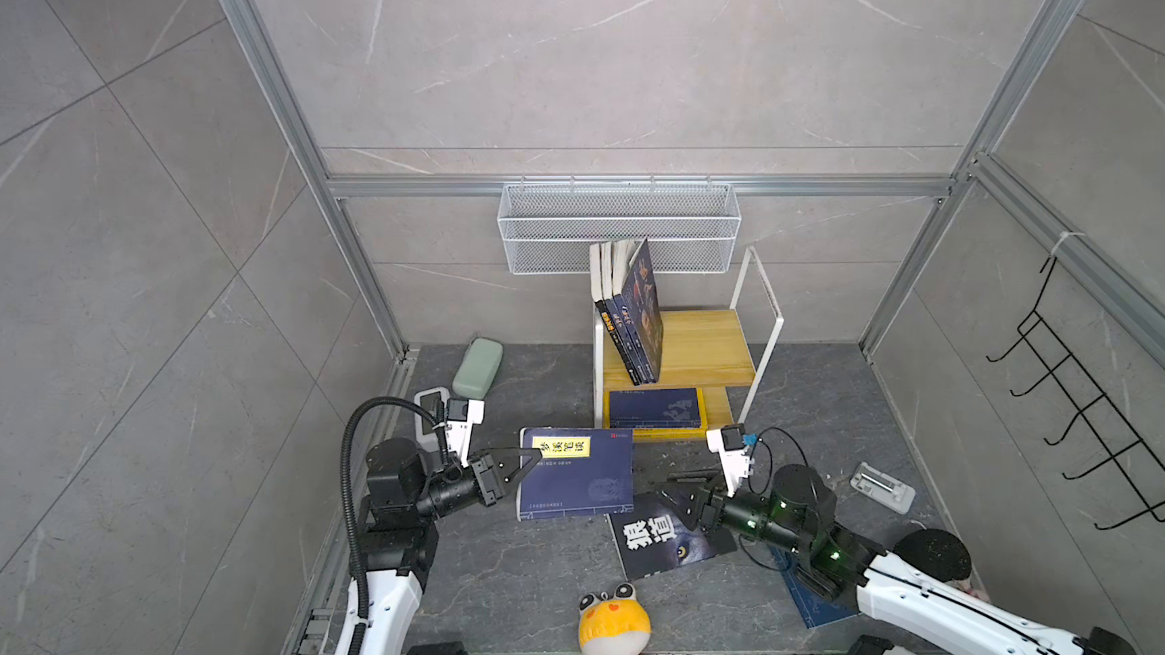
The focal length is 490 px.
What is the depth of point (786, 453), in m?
1.038
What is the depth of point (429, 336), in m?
1.234
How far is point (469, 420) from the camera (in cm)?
65.6
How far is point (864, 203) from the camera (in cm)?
98.6
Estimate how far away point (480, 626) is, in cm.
82.1
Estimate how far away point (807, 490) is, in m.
0.568
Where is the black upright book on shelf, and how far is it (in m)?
(595, 259), 0.791 m
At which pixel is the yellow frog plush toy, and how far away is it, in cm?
(614, 628), 74.5 cm
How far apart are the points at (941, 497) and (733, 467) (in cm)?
65.7
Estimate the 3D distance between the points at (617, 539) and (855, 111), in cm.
86.5
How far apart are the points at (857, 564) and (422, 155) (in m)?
0.949
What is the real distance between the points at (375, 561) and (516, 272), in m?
0.607
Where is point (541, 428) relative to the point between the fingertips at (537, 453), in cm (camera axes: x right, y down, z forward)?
0.6, -3.7, 0.0
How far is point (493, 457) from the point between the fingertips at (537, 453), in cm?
7.2
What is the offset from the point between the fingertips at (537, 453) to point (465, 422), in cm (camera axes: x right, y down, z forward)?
-8.8, -4.9, -5.4
